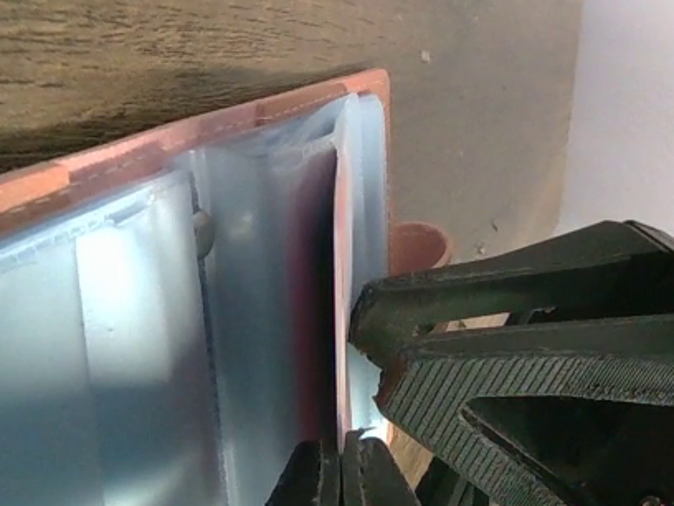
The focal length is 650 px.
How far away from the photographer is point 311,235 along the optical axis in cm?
11.7

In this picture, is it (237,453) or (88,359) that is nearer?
(88,359)

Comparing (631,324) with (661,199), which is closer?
(631,324)

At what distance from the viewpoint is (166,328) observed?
0.274ft

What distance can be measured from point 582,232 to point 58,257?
0.13 m

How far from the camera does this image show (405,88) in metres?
0.17

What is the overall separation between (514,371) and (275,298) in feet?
0.15

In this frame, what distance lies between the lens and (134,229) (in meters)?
0.07

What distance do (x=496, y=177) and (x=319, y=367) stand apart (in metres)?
0.21

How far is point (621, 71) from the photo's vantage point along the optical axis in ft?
2.06

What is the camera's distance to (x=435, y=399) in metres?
0.12

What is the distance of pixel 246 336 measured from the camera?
106 millimetres

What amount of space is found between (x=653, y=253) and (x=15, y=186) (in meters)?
0.14

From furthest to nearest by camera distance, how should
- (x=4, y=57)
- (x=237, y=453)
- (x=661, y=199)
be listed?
1. (x=661, y=199)
2. (x=237, y=453)
3. (x=4, y=57)

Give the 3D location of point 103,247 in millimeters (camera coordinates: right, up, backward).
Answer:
(-26, 1, -71)

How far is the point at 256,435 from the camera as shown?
0.367ft

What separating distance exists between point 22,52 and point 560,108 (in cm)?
52.5

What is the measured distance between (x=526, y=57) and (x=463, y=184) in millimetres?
136

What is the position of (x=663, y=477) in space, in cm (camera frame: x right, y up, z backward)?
(6.5, -4.5, -12.9)

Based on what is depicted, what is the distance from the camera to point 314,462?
8.3cm

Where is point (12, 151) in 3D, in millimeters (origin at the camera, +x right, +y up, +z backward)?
(-33, 10, -66)

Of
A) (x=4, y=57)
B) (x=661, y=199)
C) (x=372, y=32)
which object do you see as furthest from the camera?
(x=661, y=199)

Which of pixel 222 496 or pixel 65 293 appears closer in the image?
pixel 65 293
